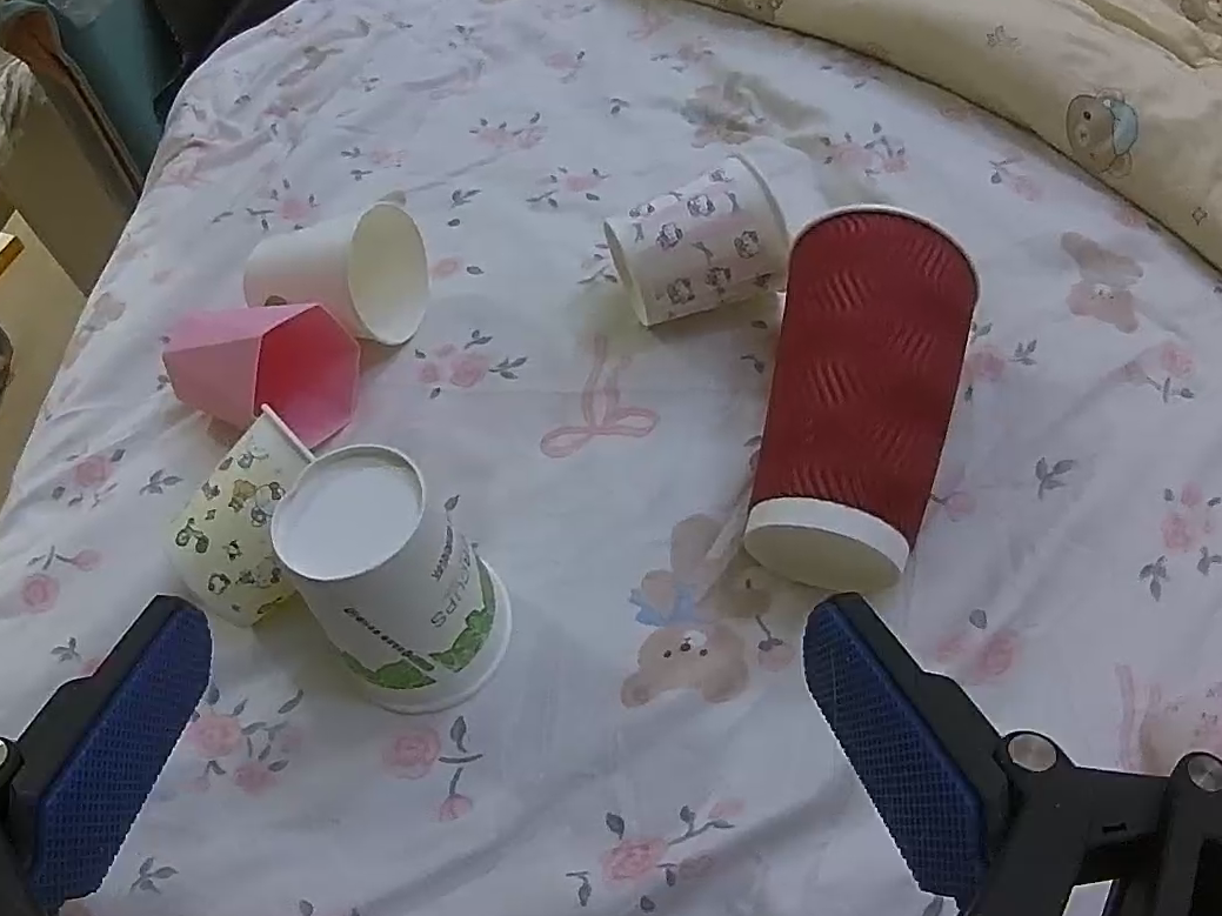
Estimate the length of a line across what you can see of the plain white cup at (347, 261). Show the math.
Real span ≈ 9.4 cm
Opposite edges: (263, 237), (428, 285)
Apparent span = √((428 - 263)² + (285 - 237)²) = 172 px
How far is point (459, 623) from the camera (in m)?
0.233
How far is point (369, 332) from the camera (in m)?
0.343
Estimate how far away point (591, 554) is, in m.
0.275
